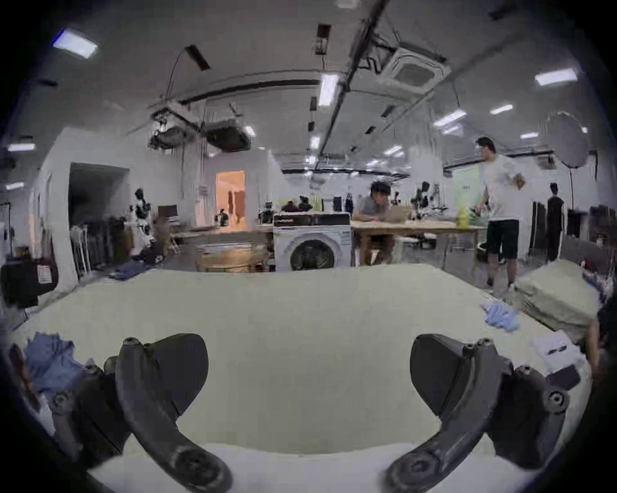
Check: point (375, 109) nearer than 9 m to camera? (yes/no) Yes.
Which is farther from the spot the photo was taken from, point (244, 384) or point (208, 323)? Point (208, 323).
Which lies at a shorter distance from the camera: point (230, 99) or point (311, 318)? Point (311, 318).
